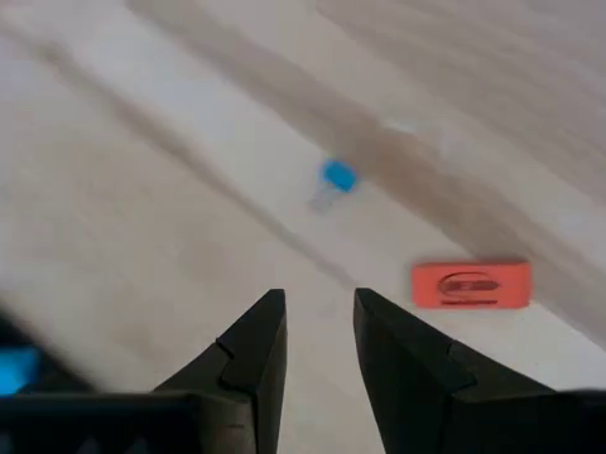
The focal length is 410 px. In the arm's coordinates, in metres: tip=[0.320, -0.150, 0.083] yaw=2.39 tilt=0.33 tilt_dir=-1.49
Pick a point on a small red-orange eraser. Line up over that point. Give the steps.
Small red-orange eraser: pixel (453, 285)
Where the gripper would land: (346, 246)
Error right in the image ≈ 0.048 m
Error up in the image ≈ -0.015 m
Image right, in the arm's axes = (cos(yaw), sin(yaw)) = (cos(2.39), sin(2.39)) = (-0.731, 0.683)
Image up, in the arm's axes = (-sin(yaw), cos(yaw)) = (-0.683, -0.731)
Move = error right * image right + error up * image up = 0.048 * (-0.731, 0.683) + (-0.015) * (-0.683, -0.731) = (-0.025, 0.044) m
Target = tip + move = (0.320, -0.150) + (-0.025, 0.044) = (0.295, -0.106) m
Distance to move = sqrt((-0.025)^2 + 0.044^2) = 0.051 m
Already lined up (within 0.02 m)? 0.051 >= 0.02, so no
